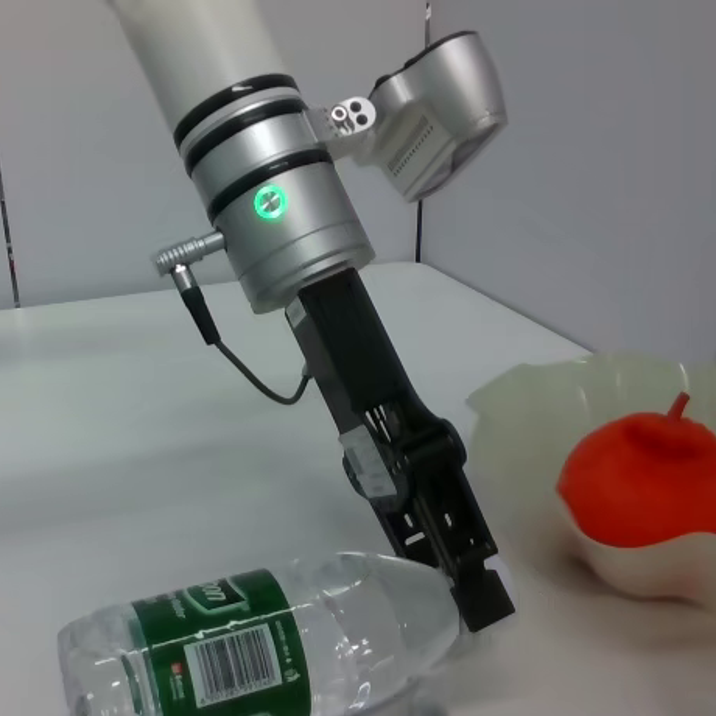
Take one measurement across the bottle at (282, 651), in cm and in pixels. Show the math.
Physical size ≈ 15.4 cm
Edge pixels: (69, 705), (454, 608)
Size in the image = √((454 - 69)² + (705 - 608)²) = 397 px
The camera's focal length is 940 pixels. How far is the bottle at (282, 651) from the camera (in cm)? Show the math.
Distance from the camera = focal length × physical size / size in the image = 940 × 15.4 / 397 = 36.5 cm
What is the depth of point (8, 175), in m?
0.831
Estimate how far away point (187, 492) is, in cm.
54.6
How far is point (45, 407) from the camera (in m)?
0.665
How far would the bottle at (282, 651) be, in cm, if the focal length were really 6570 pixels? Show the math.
Distance from the camera = focal length × physical size / size in the image = 6570 × 15.4 / 397 = 254.9 cm
